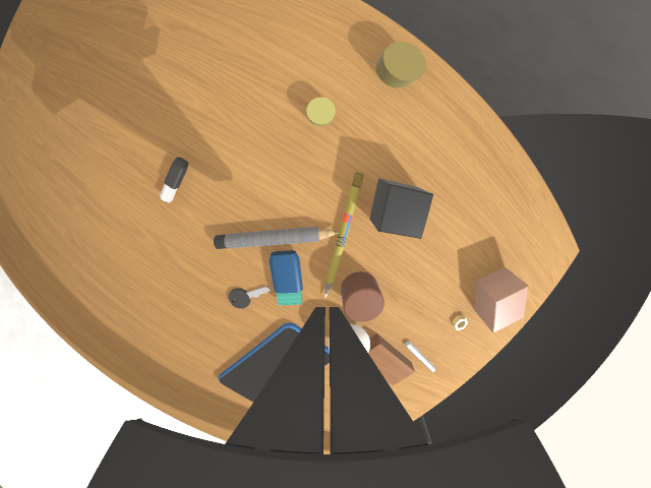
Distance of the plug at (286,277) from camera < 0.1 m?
No.
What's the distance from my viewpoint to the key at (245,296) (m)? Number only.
0.242
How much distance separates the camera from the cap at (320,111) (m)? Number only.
0.171
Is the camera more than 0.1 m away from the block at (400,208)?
Yes.
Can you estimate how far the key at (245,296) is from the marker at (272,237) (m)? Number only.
0.074
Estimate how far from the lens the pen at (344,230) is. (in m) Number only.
0.215
